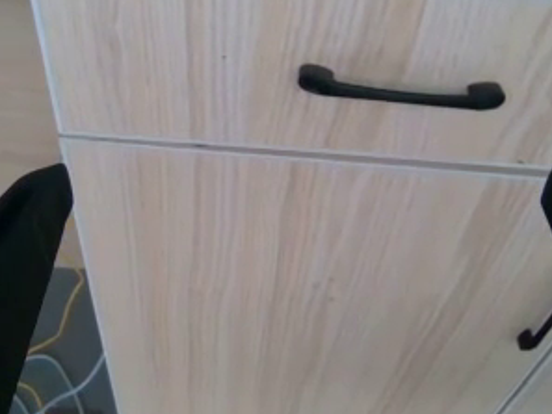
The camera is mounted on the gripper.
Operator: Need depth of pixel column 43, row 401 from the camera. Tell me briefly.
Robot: Pixel column 43, row 401 sits 1107 mm from the camera.
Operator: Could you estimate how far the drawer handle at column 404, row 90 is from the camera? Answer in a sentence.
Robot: Looking through the camera, the drawer handle at column 404, row 90 is about 385 mm away.
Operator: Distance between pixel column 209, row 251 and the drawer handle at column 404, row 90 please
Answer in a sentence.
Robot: The distance from pixel column 209, row 251 to the drawer handle at column 404, row 90 is 206 mm.
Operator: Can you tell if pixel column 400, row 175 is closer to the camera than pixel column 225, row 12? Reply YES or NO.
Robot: NO
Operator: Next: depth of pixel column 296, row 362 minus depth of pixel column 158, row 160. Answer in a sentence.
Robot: Pixel column 296, row 362 is farther from the camera than pixel column 158, row 160 by 196 mm.
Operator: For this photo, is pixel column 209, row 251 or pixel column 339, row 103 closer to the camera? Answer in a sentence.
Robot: Comparing how far pixel column 209, row 251 and pixel column 339, row 103 are from the camera, the nearer is pixel column 339, row 103.
